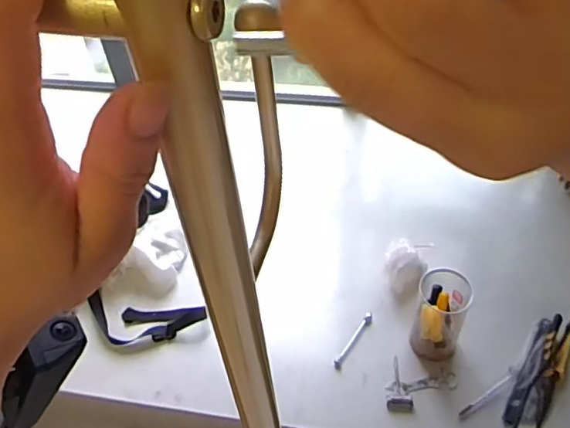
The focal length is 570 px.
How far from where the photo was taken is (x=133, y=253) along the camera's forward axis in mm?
1164

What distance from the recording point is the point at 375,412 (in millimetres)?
1004

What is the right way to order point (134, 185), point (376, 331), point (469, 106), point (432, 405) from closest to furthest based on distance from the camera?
point (469, 106) → point (134, 185) → point (432, 405) → point (376, 331)

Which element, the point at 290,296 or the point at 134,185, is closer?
the point at 134,185

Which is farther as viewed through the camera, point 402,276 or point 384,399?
point 402,276

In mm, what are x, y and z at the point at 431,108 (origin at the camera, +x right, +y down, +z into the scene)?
(32, -23, 123)

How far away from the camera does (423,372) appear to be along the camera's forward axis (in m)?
1.057

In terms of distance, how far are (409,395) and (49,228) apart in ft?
3.157

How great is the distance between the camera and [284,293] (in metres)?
1.175

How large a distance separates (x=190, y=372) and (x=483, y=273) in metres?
0.665

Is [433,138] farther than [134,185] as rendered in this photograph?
No

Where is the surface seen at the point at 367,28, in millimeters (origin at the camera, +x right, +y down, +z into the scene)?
(17, -38, 116)

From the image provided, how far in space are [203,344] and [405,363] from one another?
388 millimetres

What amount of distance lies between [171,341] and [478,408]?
1.911 ft

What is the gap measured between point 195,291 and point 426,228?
0.546 m

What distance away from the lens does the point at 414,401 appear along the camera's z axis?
1.015 metres

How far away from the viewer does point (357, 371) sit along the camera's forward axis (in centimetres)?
106.2

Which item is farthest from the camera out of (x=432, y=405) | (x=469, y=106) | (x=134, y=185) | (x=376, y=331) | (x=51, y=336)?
(x=376, y=331)

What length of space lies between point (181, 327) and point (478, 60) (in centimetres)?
107.6

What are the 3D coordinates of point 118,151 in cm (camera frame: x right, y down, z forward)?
(-4.2, -1.6, 14.3)

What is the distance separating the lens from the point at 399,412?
99.8 centimetres

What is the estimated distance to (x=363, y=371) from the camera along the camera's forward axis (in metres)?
1.060

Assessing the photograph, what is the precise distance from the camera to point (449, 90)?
119 mm
